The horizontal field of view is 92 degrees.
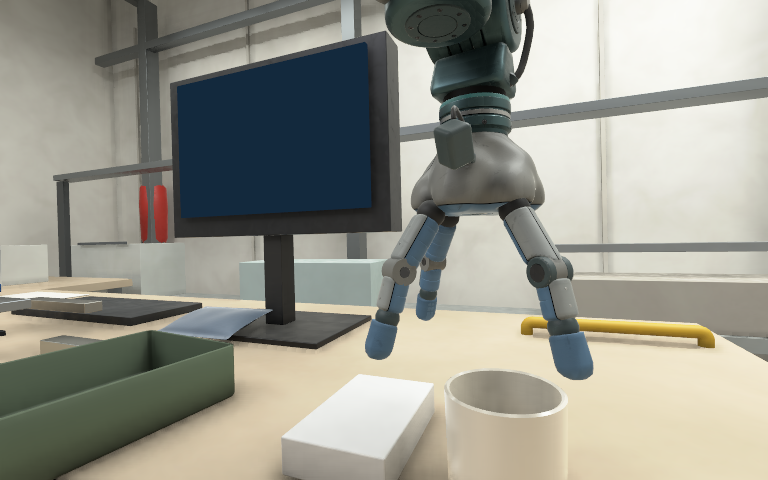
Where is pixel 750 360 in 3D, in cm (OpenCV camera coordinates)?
(58.1, 19.1, 59.1)

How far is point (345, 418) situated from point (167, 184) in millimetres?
4795

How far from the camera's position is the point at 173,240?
4.350 metres

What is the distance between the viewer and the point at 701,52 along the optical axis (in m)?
2.499

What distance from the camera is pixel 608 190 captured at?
2.713m

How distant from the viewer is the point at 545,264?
0.240m

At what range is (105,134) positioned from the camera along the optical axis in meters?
4.592

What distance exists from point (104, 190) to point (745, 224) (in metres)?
6.185

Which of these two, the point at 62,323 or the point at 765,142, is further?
the point at 765,142

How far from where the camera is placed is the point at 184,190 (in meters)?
0.931

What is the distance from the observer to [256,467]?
345 millimetres

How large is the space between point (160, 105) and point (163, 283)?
2.646 m

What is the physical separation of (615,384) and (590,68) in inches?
115.09

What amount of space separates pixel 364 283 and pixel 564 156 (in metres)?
1.882

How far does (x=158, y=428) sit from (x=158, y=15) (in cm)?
543.5

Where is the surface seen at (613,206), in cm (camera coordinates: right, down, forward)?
(166.4, -24.3, 270.3)

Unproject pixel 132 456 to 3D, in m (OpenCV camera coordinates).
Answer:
(-0.248, 0.213, 0.367)

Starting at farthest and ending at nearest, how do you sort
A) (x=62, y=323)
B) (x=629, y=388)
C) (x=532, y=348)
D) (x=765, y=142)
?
(x=765, y=142) → (x=62, y=323) → (x=532, y=348) → (x=629, y=388)

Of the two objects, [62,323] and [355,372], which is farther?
[62,323]

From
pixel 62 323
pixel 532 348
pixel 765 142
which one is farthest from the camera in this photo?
pixel 765 142

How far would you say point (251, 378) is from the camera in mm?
566

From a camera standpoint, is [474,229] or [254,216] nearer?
[254,216]

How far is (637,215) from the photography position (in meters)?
2.649
